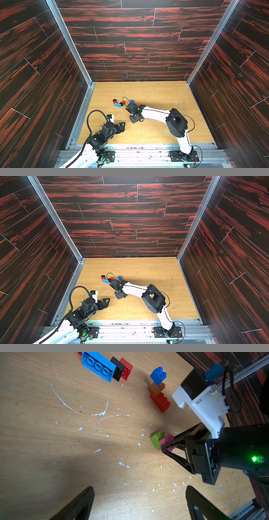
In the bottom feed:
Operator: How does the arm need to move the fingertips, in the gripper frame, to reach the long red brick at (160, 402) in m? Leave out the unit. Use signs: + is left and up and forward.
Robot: -0.067, 0.048, 0.227
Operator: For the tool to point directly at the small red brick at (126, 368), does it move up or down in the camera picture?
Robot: up
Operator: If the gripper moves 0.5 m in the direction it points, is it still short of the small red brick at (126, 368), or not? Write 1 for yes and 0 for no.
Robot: 0
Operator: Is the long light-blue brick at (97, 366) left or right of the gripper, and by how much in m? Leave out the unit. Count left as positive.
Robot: 0.087
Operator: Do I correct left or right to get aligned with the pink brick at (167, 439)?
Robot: right
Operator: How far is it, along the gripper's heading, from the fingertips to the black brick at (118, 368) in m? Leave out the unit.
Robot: 0.199
